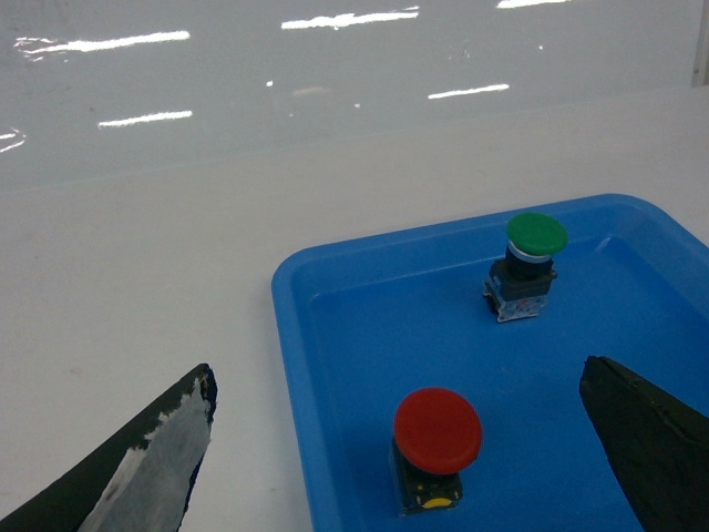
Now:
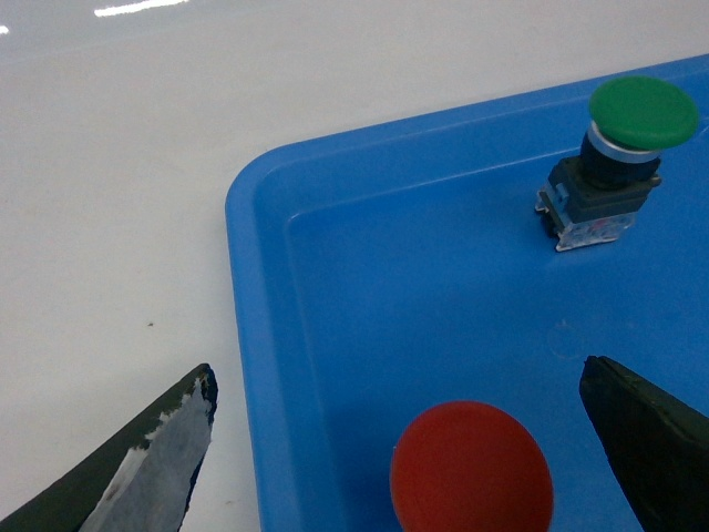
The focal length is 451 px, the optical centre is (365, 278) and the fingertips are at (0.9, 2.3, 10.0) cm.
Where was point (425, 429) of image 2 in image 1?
[414, 402]
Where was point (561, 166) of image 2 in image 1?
[495, 265]
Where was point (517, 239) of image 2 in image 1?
[472, 314]
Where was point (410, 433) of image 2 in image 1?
[403, 405]
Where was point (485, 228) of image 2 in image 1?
[449, 306]
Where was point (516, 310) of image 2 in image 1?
[472, 361]
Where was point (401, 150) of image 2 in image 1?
[390, 253]
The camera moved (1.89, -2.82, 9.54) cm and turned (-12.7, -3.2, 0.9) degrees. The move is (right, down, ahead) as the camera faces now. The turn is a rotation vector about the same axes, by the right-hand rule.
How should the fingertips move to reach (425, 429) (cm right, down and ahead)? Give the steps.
Match in image 1: (414, 402)
Lens distortion: small
Corrected for the turn = (414, 402) rotated by (12.7, 3.2, -0.9) degrees = (439, 299)
Disparity in y = 299 - 429 = -130 px
Pixels from centre = 299 - 278 = 21 px
Depth = (focal length * move down - pixels from centre * move ahead) / disparity = (451 * (-2.82) - 21 * 9.54) / (-130) = (-1271.82 - 200.34) / (-130) = -1472.16 / (-130) = 11.3 cm
Right of the camera = (x - centre x) * depth / focal length = (425 - 365) * 11.3 / 451 = 1.5 cm
Down from the camera = (y - centre y) * depth / focal length = (429 - 278) * 11.3 / 451 = 3.8 cm
From the fingertips = (right, down, depth) - fingertips = (1.5, 3.8, 11.3) - (0.9, 2.3, 10.0) = (0.6, 1.5, 1.3) cm
Would closing now pinch that exact spot? no
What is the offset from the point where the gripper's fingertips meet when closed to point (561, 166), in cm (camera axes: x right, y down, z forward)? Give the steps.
Match in image 1: (495, 265)
Lens distortion: small
Corrected for the turn = (495, 265) rotated by (12.7, 3.2, -0.9) degrees = (527, 159)
Disparity in x = 527 - 561 = -34 px
Pixels from centre = 527 - 365 = 162 px
Depth = (focal length * move right - pixels from centre * move ahead) / disparity = (451 * 1.89 - 162 * 9.54) / (-34) = (852.39 - 1545.48) / (-34) = -693.09 / (-34) = 20.4 cm
Right of the camera = (x - centre x) * depth / focal length = (561 - 365) * 20.4 / 451 = 8.9 cm
Down from the camera = (y - centre y) * depth / focal length = (166 - 278) * 20.4 / 451 = -5.1 cm
From the fingertips = (right, down, depth) - fingertips = (8.9, -5.1, 20.4) - (0.9, 2.3, 10.0) = (8.0, -7.4, 10.4) cm
Would closing now pinch that exact spot? no
